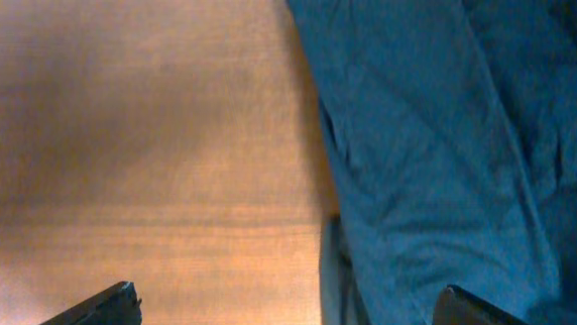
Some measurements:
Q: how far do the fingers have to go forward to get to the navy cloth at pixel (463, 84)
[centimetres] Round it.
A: Roughly 23 centimetres.
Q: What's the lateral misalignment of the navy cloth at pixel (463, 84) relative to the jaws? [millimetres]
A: Best guess: 157 millimetres right.
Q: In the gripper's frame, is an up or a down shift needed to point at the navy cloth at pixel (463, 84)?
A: Move up.
